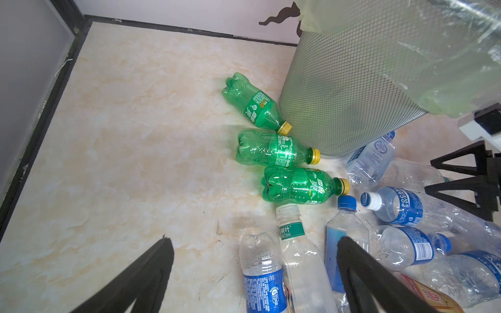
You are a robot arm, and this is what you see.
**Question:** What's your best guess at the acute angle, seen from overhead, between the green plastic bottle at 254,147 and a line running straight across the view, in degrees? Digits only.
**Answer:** 4

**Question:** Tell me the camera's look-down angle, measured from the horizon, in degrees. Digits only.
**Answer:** 65

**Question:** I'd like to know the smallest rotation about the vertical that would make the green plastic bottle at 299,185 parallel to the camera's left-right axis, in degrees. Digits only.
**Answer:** 0

